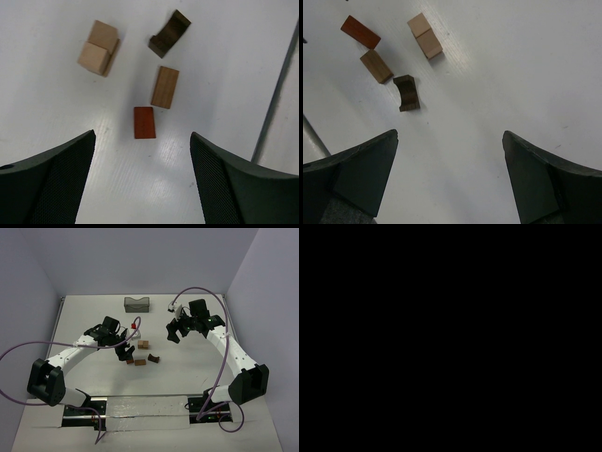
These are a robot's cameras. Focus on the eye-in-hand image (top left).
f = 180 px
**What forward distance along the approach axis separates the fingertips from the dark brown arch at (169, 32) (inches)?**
7.1

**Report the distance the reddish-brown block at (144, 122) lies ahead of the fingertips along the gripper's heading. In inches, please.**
2.9

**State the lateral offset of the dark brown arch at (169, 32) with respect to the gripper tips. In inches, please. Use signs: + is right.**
1.3

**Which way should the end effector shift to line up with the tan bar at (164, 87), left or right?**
right

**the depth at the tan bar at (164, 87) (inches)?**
10.7

